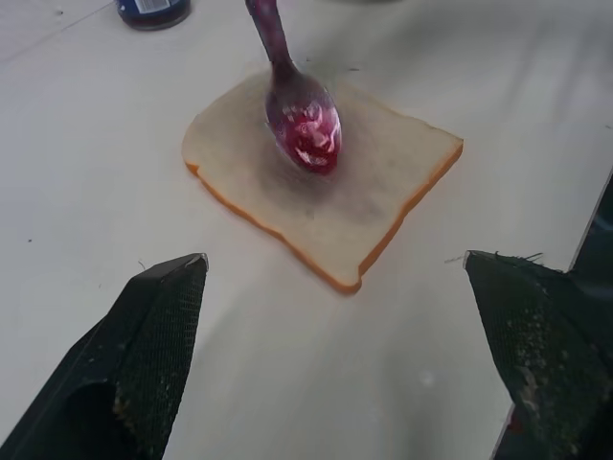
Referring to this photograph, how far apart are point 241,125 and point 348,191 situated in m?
0.074

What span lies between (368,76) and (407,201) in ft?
0.348

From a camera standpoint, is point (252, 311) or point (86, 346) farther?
point (252, 311)

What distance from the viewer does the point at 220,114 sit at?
220 millimetres

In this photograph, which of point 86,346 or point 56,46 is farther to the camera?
point 56,46

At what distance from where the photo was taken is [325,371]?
0.147 metres

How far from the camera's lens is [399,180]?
0.190 metres

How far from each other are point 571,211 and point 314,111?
0.134m

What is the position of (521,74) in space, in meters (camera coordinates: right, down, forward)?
(0.136, -0.101, 0.237)

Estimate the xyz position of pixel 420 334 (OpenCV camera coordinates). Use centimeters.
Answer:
(4.6, 4.1, 15.1)

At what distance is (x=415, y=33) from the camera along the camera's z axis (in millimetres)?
268

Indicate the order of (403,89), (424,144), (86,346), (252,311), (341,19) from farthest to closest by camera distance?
1. (341,19)
2. (403,89)
3. (424,144)
4. (252,311)
5. (86,346)

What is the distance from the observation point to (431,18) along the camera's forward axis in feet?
0.908

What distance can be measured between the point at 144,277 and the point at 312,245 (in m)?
0.103

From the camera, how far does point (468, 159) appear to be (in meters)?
0.203

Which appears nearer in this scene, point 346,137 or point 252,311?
point 252,311

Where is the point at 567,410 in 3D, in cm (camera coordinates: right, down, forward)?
(4.5, 3.1, 6.4)

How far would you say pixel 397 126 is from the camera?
8.34 inches

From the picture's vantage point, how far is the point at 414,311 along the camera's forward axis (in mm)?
157

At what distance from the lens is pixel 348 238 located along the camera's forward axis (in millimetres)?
177

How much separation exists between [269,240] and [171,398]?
0.361 feet

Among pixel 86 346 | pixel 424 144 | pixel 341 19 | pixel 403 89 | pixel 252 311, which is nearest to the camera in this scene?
pixel 86 346

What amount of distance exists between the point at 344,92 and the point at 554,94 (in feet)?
0.415
